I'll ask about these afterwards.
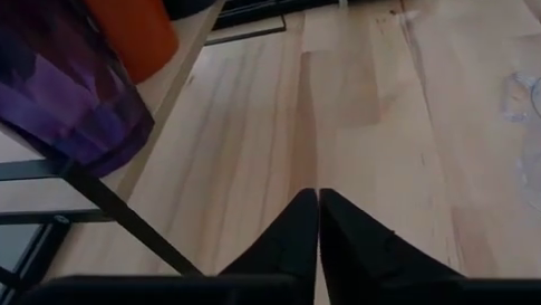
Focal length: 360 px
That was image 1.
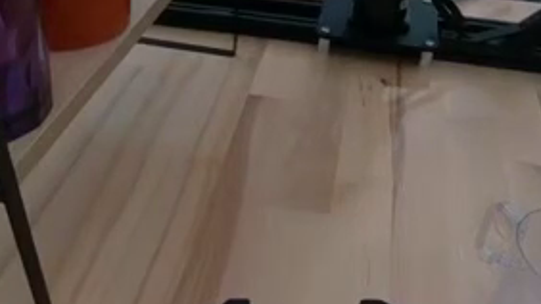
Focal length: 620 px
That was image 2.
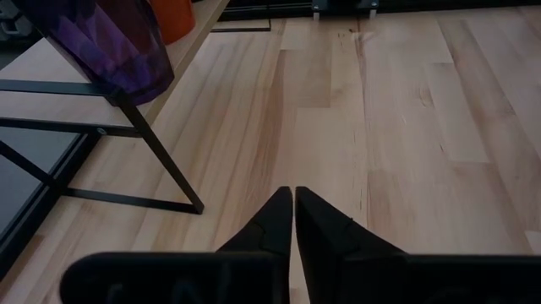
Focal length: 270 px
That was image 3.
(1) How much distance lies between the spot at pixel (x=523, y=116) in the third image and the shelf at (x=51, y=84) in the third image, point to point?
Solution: 19.5 inches
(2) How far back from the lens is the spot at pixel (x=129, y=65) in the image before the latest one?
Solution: 25.3 inches
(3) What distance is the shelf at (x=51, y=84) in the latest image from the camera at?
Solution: 7.4 inches
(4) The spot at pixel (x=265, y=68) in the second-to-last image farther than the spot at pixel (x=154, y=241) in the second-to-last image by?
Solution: 8.5 inches
